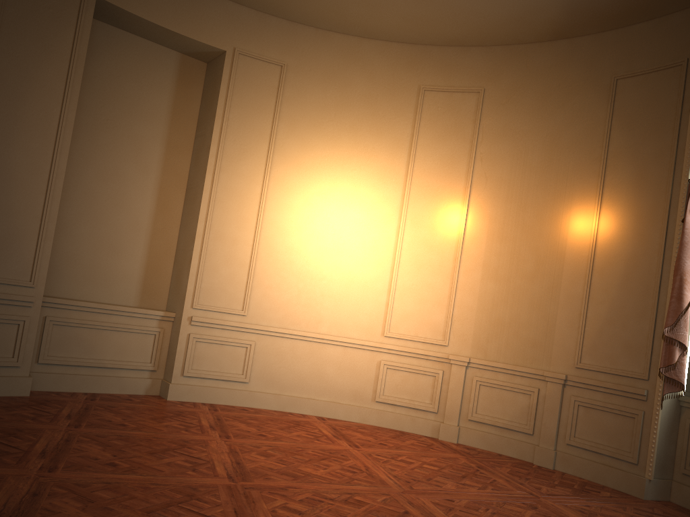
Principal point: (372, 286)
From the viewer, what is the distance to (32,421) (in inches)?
177

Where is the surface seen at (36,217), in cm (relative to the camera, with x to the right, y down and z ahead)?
(-298, -61, 530)

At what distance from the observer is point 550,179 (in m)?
6.01

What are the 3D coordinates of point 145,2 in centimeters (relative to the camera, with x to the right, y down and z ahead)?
(-223, -279, 587)

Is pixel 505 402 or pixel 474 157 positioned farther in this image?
pixel 474 157

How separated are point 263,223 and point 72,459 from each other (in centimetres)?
337

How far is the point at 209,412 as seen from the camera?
19.0ft

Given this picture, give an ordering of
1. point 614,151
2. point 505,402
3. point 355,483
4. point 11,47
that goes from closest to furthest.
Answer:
point 355,483 → point 11,47 → point 614,151 → point 505,402

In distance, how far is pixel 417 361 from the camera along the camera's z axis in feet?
21.1

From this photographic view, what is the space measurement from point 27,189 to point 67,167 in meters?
0.82

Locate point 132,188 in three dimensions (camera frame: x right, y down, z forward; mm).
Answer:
(-2553, -1034, 6350)

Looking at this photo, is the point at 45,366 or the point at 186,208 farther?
the point at 186,208

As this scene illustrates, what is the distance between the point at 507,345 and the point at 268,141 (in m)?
3.36

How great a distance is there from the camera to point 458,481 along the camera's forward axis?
459cm

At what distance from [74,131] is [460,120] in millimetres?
3995

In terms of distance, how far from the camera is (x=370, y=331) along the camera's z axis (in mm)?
6551

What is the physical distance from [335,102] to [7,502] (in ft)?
16.7

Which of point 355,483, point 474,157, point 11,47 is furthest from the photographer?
point 474,157

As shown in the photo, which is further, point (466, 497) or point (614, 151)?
point (614, 151)

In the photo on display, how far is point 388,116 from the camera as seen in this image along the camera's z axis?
6.69 meters

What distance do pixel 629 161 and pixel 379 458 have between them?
3498mm

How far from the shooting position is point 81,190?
605 cm

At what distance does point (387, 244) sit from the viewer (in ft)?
21.6
